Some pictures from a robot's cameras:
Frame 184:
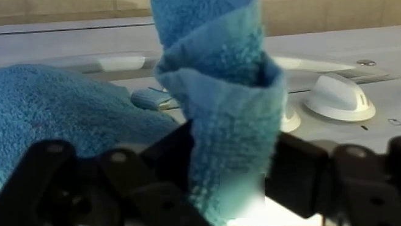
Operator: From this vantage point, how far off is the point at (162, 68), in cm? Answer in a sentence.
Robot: The camera is separated from the point at (162, 68) by 16.3 cm.
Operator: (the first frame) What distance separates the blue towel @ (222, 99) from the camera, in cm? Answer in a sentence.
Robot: From the lens, the blue towel @ (222, 99) is about 13.6 cm away.
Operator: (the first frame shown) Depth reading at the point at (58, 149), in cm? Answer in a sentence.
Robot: The point at (58, 149) has a depth from the camera of 12.2 cm.
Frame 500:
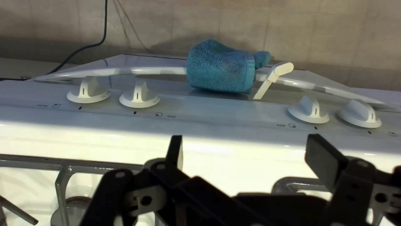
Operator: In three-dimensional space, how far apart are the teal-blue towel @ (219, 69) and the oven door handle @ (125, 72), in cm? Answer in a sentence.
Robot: Measured point to point, the teal-blue towel @ (219, 69) and the oven door handle @ (125, 72) are 17.0 cm apart.
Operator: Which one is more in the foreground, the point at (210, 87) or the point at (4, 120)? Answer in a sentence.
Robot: Between the point at (4, 120) and the point at (210, 87), the nearer to the camera turns out to be the point at (4, 120).
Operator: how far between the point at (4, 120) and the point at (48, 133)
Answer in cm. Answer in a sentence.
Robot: The point at (4, 120) and the point at (48, 133) sit about 5.7 cm from each other.
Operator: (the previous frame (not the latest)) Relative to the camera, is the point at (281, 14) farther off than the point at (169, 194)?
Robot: Yes
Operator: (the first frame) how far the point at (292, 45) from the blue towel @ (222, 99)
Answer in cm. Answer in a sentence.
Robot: In the real scene, the point at (292, 45) and the blue towel @ (222, 99) are separated by 98.0 cm, point to point.
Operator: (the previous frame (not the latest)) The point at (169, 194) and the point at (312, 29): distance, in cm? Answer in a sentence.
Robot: The Euclidean distance from the point at (169, 194) to the point at (312, 29) measures 140.8 cm.
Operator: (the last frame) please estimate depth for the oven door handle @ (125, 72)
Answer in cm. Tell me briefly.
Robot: The oven door handle @ (125, 72) sits 41.6 cm from the camera.
